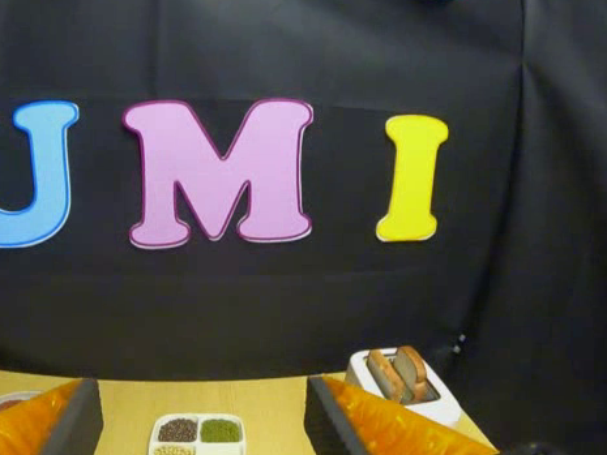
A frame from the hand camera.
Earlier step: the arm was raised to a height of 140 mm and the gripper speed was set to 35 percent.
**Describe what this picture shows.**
A gripper with orange fingers is over a light wooden table holding a toaster with bread and a white divided tray of small grain-like items, in front of a black backdrop with large colourful letters.

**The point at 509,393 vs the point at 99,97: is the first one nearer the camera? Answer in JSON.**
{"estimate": false}

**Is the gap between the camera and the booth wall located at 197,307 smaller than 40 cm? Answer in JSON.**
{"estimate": false}

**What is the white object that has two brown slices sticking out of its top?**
It is a toaster with slices of bread in it.

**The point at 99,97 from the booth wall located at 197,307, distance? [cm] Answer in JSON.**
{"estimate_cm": 52.7}

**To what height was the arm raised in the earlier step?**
The arm was raised to a height of 140 mm.

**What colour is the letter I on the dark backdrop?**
The letter I is yellow.

